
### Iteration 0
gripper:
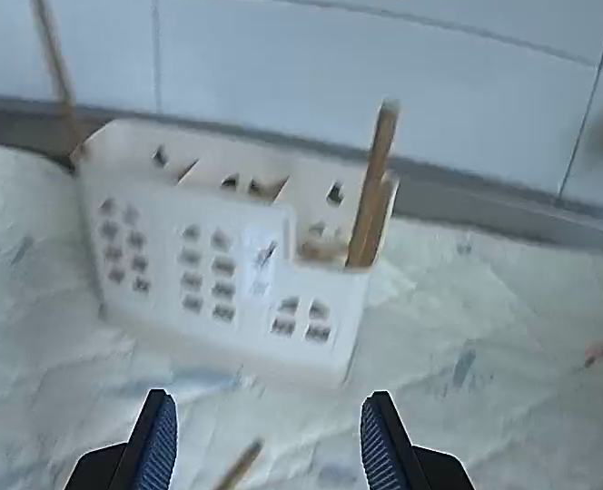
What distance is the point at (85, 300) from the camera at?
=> About 422 mm

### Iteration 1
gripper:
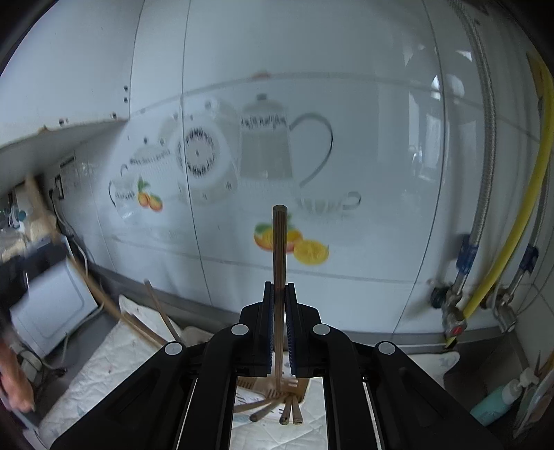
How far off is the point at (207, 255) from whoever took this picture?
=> About 325 mm
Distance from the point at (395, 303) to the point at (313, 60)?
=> About 337 mm
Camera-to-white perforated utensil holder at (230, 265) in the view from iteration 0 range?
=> About 327 mm
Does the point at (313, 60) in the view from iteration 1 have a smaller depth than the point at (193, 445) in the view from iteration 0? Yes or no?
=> Yes
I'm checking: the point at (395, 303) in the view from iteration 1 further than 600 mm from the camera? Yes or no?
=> No
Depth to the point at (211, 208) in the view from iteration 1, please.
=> About 287 mm
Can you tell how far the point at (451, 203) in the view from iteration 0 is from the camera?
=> About 406 mm
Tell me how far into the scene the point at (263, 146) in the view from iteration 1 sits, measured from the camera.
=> About 232 mm
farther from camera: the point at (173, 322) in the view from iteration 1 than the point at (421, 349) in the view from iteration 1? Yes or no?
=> Yes
